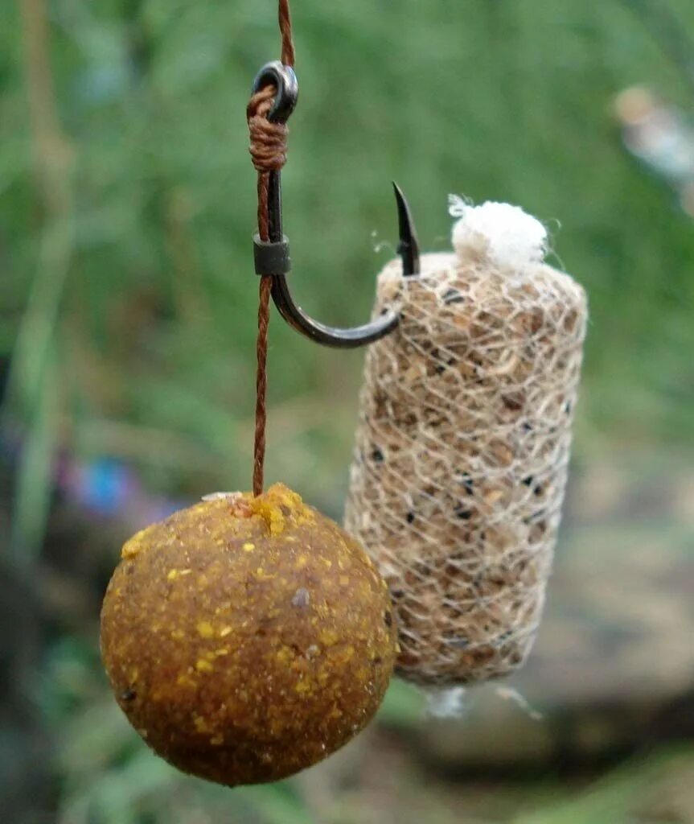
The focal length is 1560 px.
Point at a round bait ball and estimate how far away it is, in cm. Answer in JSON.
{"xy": [247, 638], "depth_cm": 9.0}
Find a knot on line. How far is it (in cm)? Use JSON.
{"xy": [266, 133], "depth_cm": 9.1}
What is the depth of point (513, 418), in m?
0.10
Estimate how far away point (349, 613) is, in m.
0.09
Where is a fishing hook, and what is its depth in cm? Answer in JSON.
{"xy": [280, 243], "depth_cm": 9.3}
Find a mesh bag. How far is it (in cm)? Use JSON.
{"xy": [466, 451], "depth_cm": 10.3}
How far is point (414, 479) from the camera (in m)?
0.10
